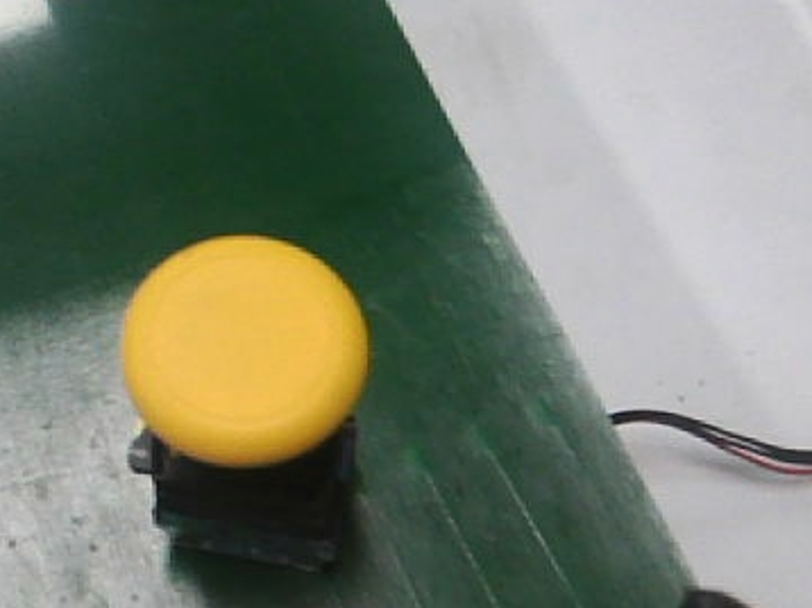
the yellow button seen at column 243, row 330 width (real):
3.6 cm
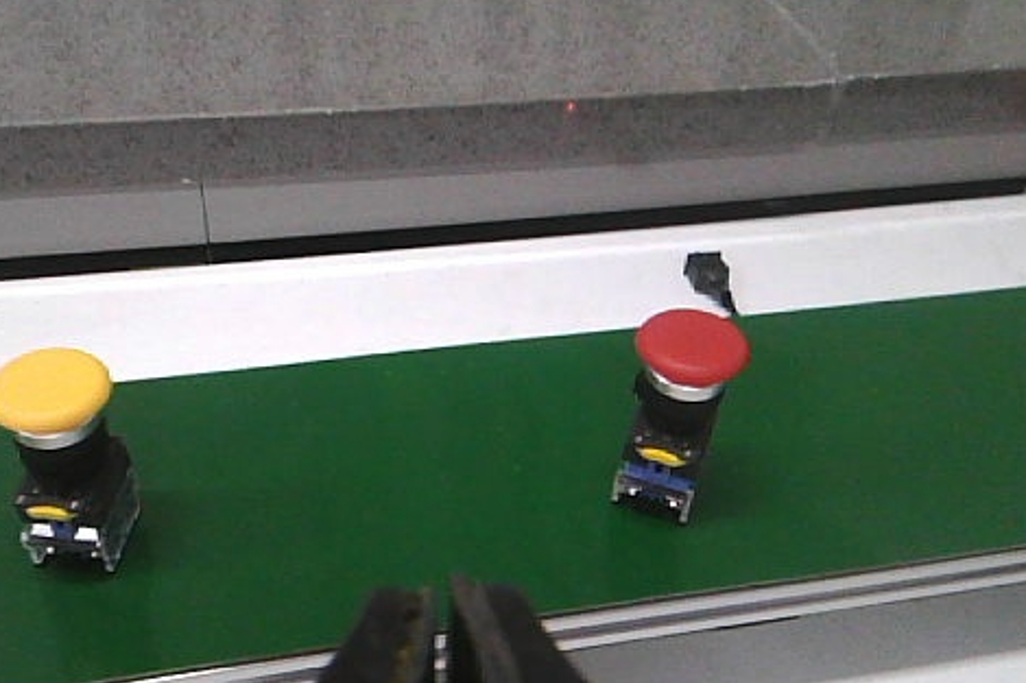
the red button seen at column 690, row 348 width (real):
3.7 cm
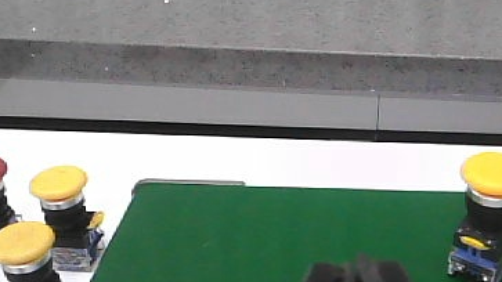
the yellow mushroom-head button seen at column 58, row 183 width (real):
3.6 cm
